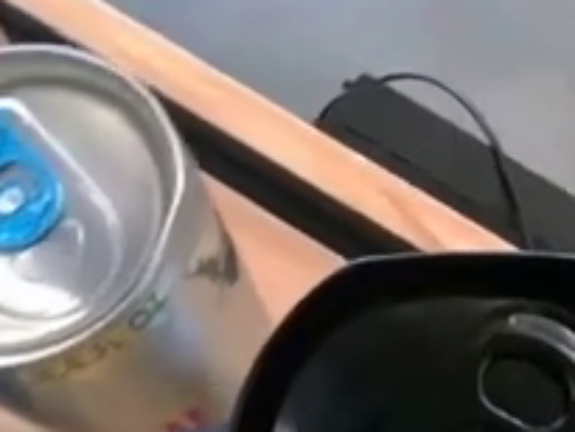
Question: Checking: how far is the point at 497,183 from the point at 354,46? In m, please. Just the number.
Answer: 0.69

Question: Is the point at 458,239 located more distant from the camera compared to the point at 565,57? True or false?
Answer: false

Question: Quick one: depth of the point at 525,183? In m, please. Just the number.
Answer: 0.71

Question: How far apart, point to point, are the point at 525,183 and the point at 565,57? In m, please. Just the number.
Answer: 0.66

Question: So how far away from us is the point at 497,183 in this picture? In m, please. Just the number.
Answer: 0.71

